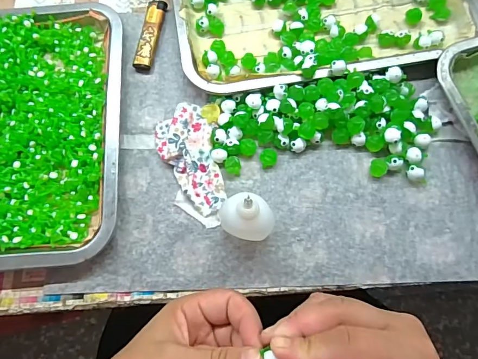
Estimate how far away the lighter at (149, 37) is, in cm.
39.0
